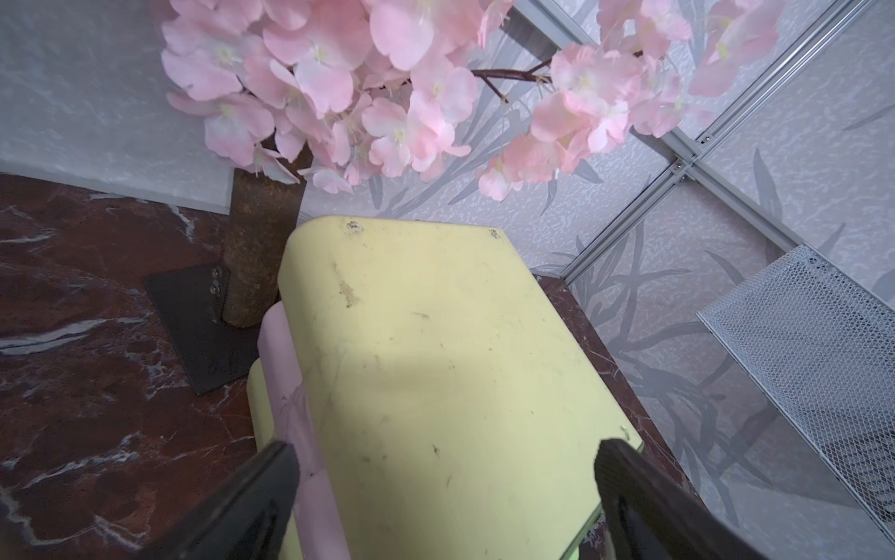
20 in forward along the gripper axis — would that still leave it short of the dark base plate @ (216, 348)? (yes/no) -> No
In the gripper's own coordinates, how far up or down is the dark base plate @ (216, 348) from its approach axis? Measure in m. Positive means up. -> -0.116
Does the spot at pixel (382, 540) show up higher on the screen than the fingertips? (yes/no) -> No
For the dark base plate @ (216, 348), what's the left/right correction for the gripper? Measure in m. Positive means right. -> -0.234
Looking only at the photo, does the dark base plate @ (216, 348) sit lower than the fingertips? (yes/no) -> No
